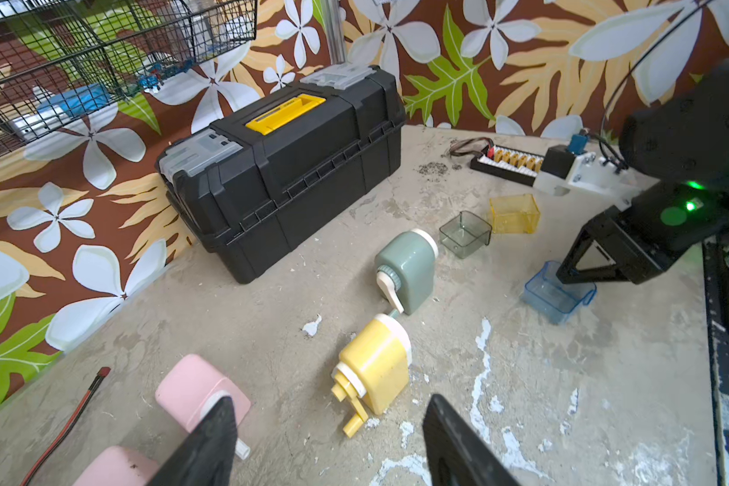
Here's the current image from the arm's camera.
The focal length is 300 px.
Question: gripper has to go right for the yellow sharpener at <371, 370>? Yes or no?
Answer: Yes

Question: How far past the fingertips, in the pointing direction, is the yellow sharpener at <371, 370>?
Answer: 13 centimetres

